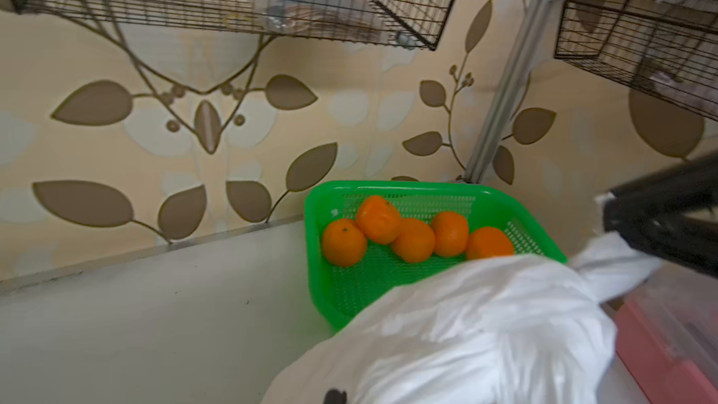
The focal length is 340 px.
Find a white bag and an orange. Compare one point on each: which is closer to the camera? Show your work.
White bag: at (468, 365), depth ≈ 10.5 cm
Orange: at (343, 240), depth ≈ 52.1 cm
Comparison: 10.5 < 52.1
Answer: white bag
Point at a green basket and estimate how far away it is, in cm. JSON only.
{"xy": [347, 289], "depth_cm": 51.4}
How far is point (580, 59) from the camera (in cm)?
53.0
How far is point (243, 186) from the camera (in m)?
0.565
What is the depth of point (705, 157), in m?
0.129
